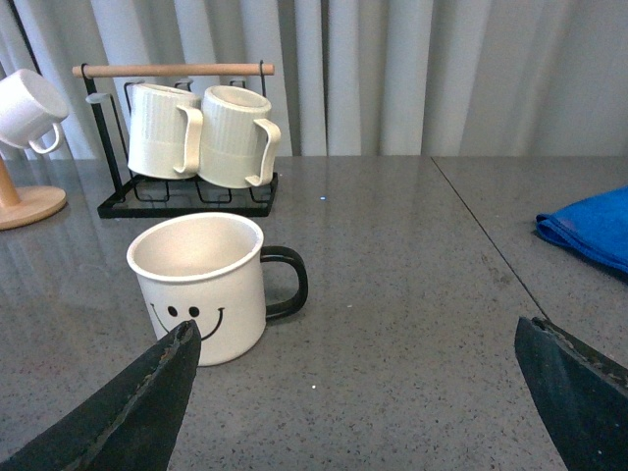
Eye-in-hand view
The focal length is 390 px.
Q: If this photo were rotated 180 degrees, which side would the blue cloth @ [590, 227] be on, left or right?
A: left
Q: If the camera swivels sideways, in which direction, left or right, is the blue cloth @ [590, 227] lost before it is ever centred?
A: left
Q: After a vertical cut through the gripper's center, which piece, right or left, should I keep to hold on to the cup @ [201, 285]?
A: left
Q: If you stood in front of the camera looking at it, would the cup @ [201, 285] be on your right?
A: yes
